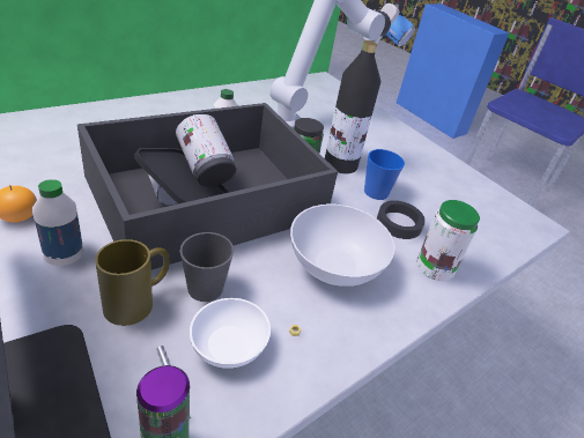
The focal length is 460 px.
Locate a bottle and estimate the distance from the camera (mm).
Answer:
(354, 111), 1010 mm

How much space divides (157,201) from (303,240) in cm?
30.3

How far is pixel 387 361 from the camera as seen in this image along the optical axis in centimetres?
72.6

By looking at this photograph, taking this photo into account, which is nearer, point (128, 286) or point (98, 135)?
point (128, 286)

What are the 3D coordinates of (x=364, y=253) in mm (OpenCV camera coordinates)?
(142, 66, 886)

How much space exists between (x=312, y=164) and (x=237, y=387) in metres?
0.468

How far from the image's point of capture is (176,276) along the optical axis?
802 millimetres

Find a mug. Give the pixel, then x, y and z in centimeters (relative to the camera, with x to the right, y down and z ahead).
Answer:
[131, 288], at (-22.2, 9.5, 67.2)

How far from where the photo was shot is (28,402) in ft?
1.993

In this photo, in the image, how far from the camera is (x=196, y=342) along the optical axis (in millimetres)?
686

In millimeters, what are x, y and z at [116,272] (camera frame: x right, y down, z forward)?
(-264, 79, 730)

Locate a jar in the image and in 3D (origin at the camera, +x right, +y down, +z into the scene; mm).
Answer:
(448, 239), at (280, 37, 806)

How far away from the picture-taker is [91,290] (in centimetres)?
75.9

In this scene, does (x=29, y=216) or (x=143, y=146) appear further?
(x=143, y=146)

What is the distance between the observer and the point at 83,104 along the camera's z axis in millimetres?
1190

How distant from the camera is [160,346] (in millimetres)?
685

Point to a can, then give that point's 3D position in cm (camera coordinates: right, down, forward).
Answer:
[163,415], at (-13.0, 20.0, 49.7)

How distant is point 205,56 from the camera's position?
1.306 meters

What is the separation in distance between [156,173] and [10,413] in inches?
16.96

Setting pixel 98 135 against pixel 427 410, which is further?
pixel 427 410

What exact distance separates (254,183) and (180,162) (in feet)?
0.559
